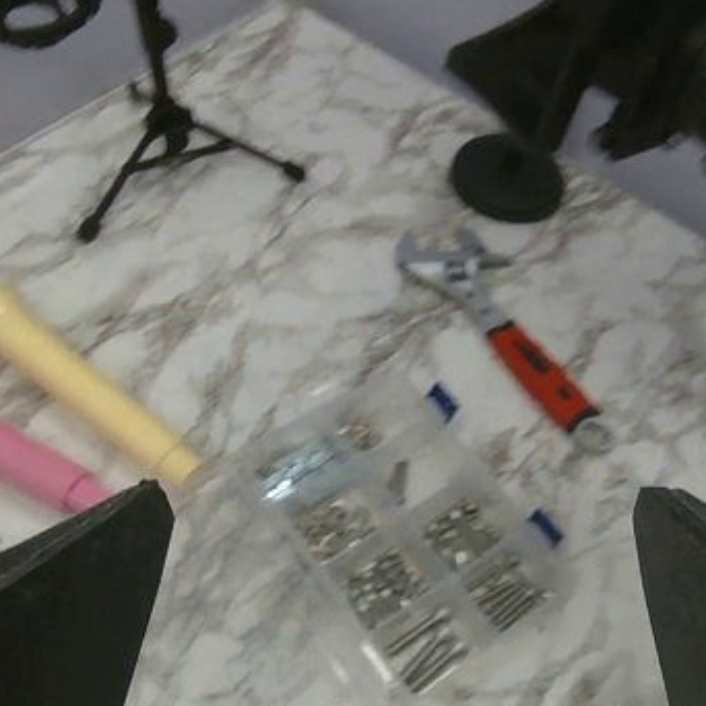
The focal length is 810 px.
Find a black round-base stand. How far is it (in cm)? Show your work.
Pixel: (502, 180)
Endpoints: (457, 153), (556, 208)
Apparent size = sqrt((556 - 457)**2 + (208 - 153)**2) = 113 px
True size ~ 10.7 cm
Depth = focal length * true size / apparent size = 810 * 10.7 / 113 = 76.7 cm
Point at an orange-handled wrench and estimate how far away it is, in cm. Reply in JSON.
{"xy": [451, 273], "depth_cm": 67.8}
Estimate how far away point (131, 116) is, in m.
0.747
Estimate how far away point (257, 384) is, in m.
0.607
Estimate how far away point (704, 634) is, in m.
0.112
